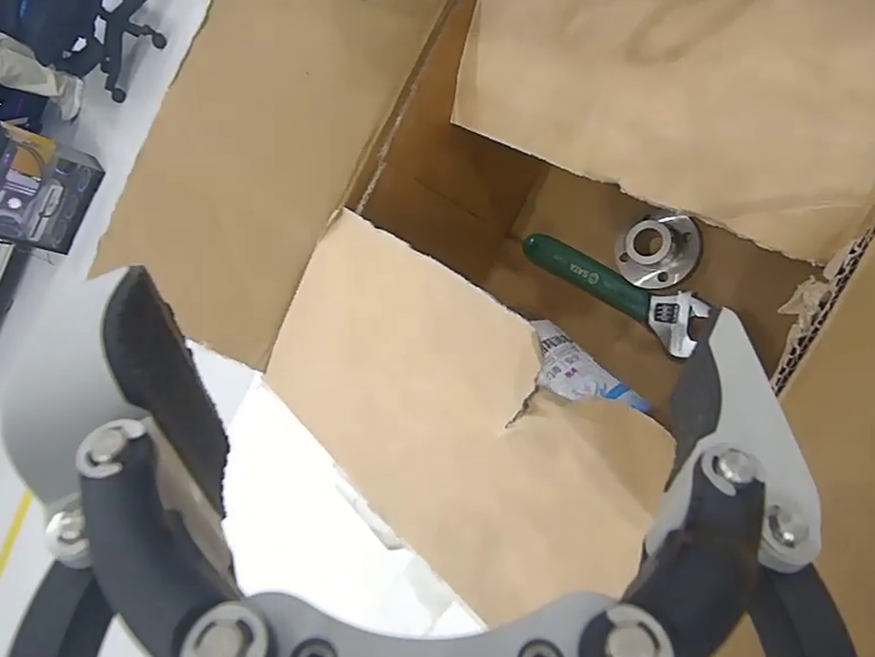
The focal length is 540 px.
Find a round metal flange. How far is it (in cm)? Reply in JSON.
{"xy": [660, 250], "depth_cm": 35.0}
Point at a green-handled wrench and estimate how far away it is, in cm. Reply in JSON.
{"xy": [670, 317], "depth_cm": 34.8}
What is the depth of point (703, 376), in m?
0.11
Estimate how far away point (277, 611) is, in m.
0.06
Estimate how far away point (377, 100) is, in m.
0.32
